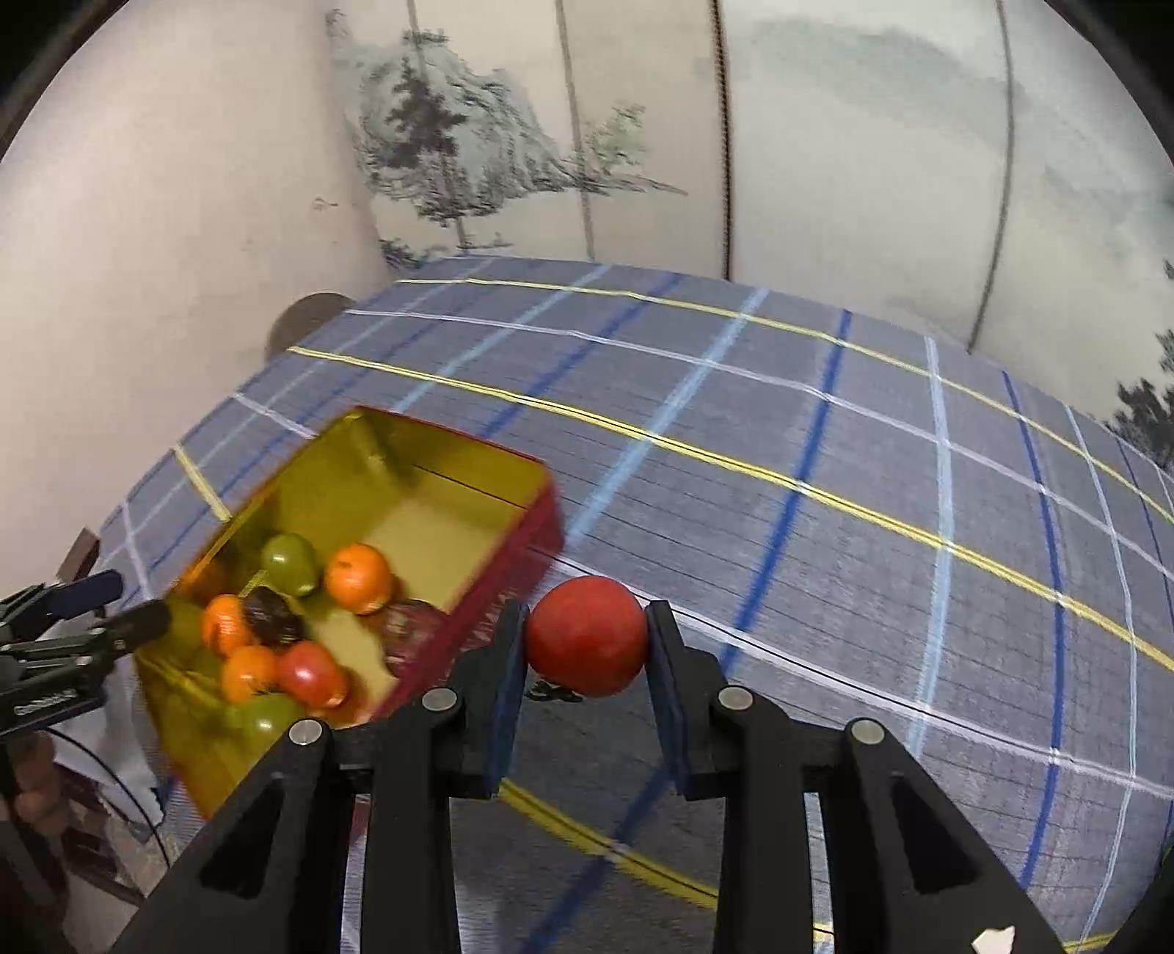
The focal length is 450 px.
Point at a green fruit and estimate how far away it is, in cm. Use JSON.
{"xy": [287, 558], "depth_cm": 21.4}
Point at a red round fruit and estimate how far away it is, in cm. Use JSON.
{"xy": [585, 630], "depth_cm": 10.0}
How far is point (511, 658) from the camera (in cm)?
9.0
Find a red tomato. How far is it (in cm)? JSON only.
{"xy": [312, 677], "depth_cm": 17.1}
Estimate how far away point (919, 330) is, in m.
0.606
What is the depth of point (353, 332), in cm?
50.6
